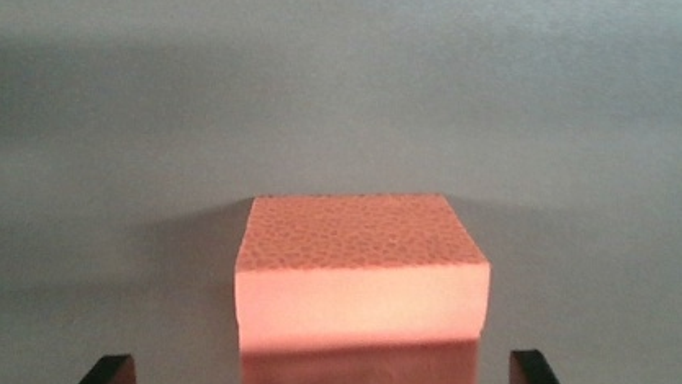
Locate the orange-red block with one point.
(358, 309)
